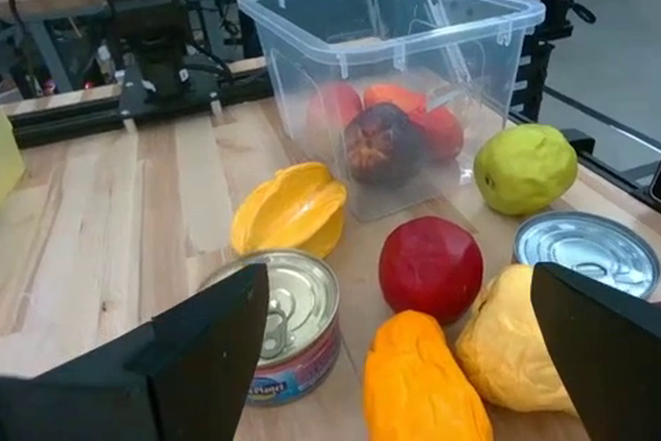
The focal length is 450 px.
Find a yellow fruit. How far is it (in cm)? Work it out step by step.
Location: (525, 159)
Opposite edges: (480, 191), (569, 146)
Size in the image = √((569 − 480)² + (191 − 146)²) = 100 px
True size ≈ 7.5 cm
Distance = focal length × true size / size in the image = 450 × 7.5 / 100 = 33.8 cm
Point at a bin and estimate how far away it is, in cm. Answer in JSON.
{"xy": [354, 32], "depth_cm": 52.0}
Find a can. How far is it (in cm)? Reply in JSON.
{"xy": [577, 240], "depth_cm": 29.5}
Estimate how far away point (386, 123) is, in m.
0.328
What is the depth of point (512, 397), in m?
0.207
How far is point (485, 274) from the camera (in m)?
0.316
